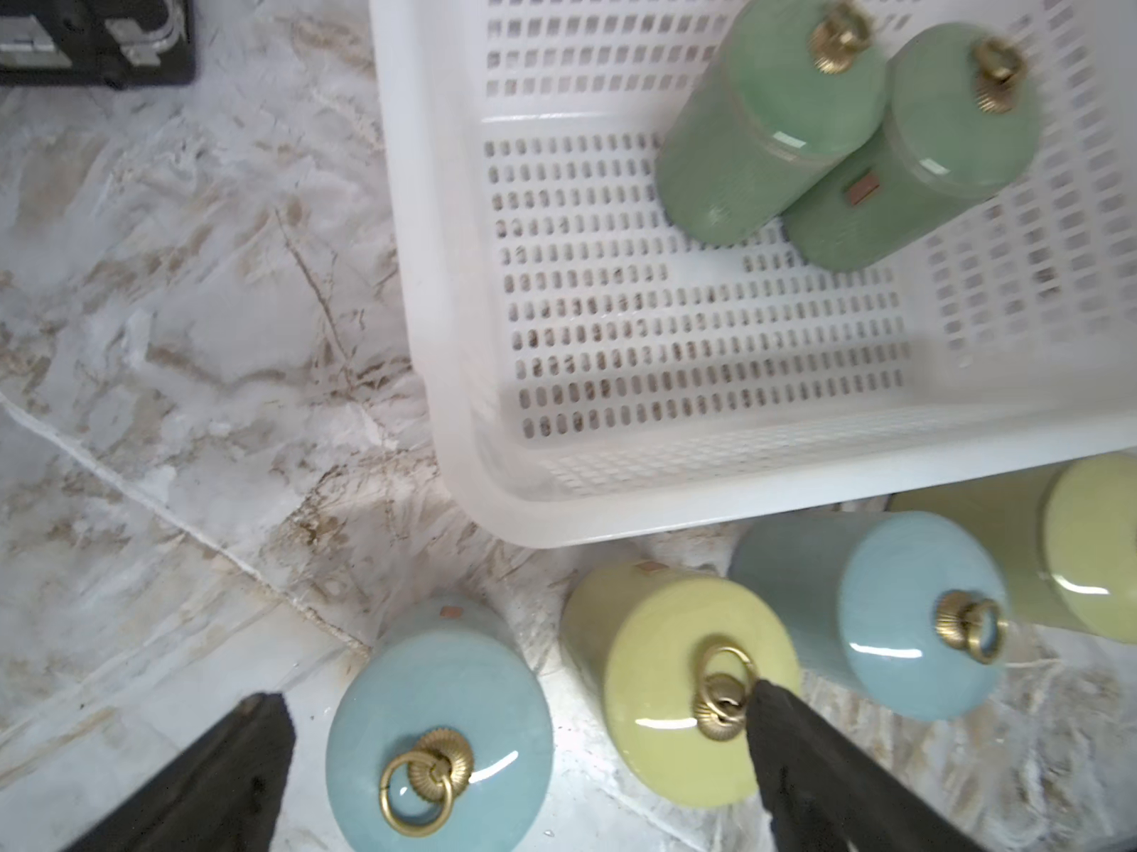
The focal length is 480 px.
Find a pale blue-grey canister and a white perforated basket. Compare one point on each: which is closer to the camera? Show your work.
Pale blue-grey canister: at (885, 593), depth: about 18.8 cm
White perforated basket: at (662, 383), depth: about 28.2 cm
Depths: 18.8 < 28.2
Closer: pale blue-grey canister
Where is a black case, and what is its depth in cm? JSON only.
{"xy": [151, 42], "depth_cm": 23.7}
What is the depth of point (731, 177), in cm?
22.9
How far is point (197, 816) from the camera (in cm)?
6.8
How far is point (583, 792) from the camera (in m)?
0.250
